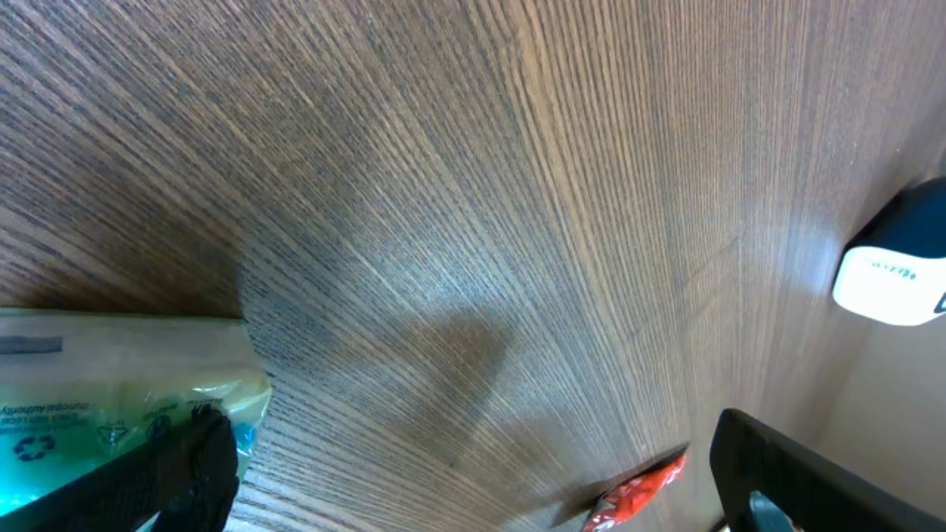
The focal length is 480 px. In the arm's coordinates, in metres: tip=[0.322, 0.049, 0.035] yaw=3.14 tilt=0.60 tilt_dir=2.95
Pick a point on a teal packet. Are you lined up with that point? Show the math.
Teal packet: at (110, 377)
Where the gripper would land if lowered straight down: (366, 307)
Offset right in the picture ≈ -0.053 m
Offset up in the picture ≈ 0.019 m (measured parallel to the ground, though from here the point appears below the landing spot)
Picture right, in the arm's axes = (cos(yaw), sin(yaw)) = (cos(3.14), sin(3.14)) = (-1.000, 0.002)
Picture up, in the arm's axes = (-sin(yaw), cos(yaw)) = (-0.002, -1.000)
Move = offset right · picture right + offset up · picture up = -0.053 · (-1.000, 0.002) + 0.019 · (-0.002, -1.000) = (0.053, -0.019) m
Goal = tip + move = (0.322, 0.049) + (0.053, -0.019) = (0.375, 0.030) m
Length of the move = √(0.053² + (-0.019)²) = 0.056 m
Lined up (within 0.02 m)? 0.056 ≥ 0.02, so no
